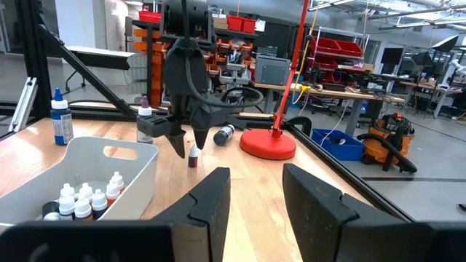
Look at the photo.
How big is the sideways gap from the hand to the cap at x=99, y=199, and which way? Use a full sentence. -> The off-center distance of the cap at x=99, y=199 from the gripper centerline is 0.180 m to the left.
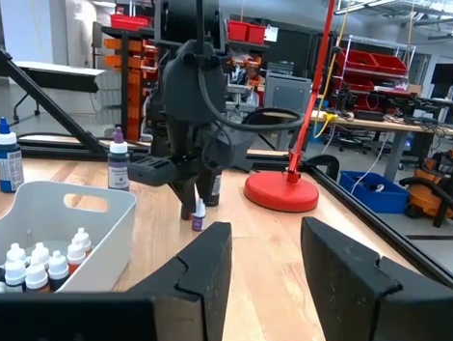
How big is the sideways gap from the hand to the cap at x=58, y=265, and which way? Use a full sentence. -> The off-center distance of the cap at x=58, y=265 from the gripper centerline is 0.180 m to the left.
